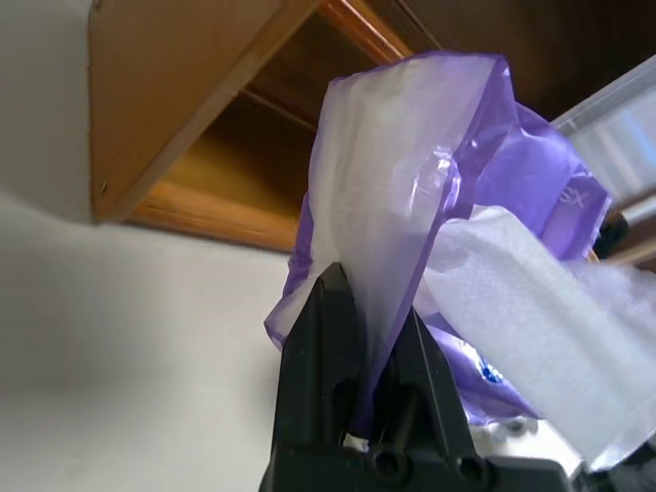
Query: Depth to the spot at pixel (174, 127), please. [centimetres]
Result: About 16.7 centimetres.
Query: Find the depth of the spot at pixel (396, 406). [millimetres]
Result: About 70 millimetres.
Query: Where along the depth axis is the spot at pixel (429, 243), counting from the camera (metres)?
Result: About 0.072 metres.
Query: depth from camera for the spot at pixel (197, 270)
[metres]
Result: About 0.220 metres.
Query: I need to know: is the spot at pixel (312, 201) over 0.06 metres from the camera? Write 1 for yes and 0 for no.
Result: 1
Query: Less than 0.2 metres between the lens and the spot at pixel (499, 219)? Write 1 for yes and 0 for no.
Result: 1
